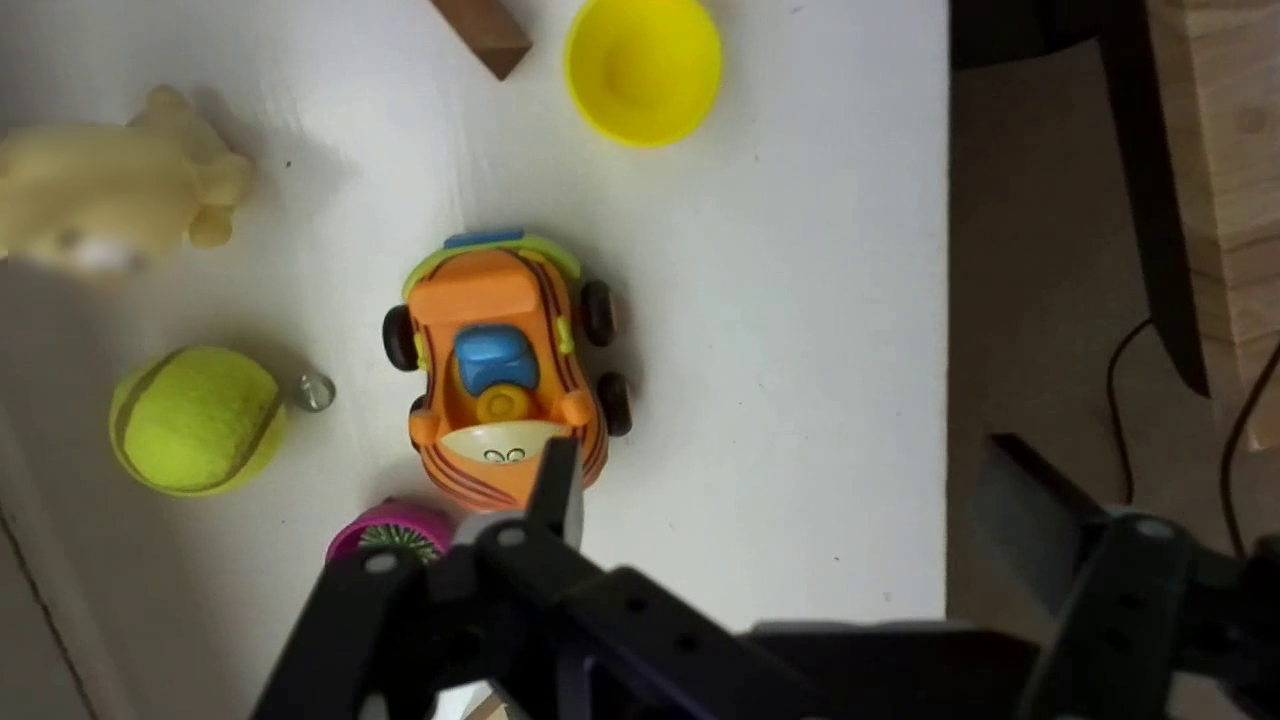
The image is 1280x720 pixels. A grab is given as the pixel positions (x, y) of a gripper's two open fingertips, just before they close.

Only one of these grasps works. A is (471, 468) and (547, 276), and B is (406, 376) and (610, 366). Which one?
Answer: B

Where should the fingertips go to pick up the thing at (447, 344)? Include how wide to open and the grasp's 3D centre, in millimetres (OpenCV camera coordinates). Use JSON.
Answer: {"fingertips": [[398, 382], [618, 370]], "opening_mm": 90, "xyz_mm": [-55, 4, 299]}

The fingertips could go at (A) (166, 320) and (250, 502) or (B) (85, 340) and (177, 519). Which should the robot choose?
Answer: A

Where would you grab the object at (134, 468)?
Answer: [[139, 334], [276, 489]]

